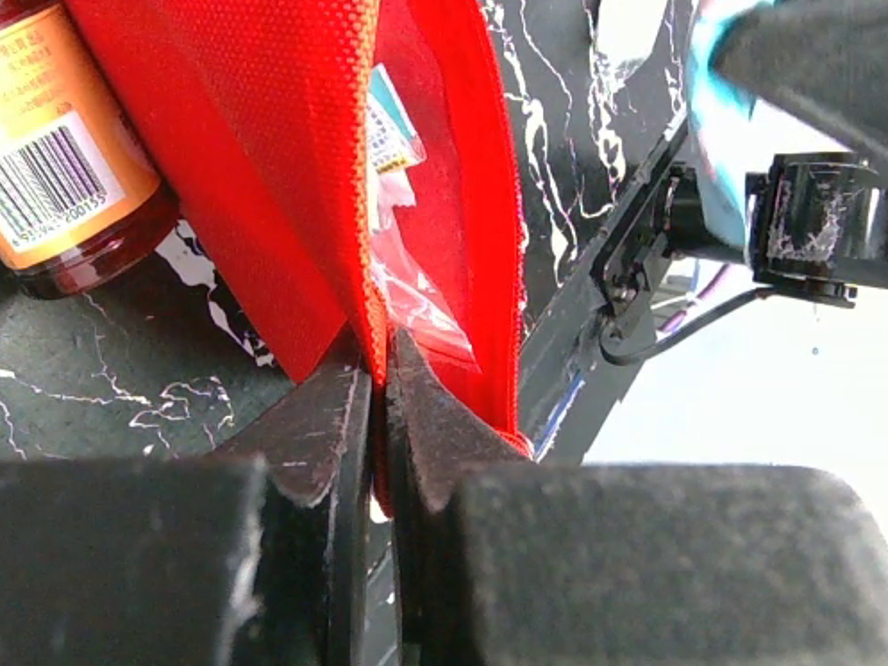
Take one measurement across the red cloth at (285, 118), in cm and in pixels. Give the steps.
Real span ≈ 7.9 cm
Opposite edges: (165, 172), (484, 29)
Apparent span = sqrt((484 - 165)^2 + (172 - 29)^2) = 350 px
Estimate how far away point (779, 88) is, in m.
0.118
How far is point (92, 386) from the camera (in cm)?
21.1
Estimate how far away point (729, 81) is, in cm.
12.1
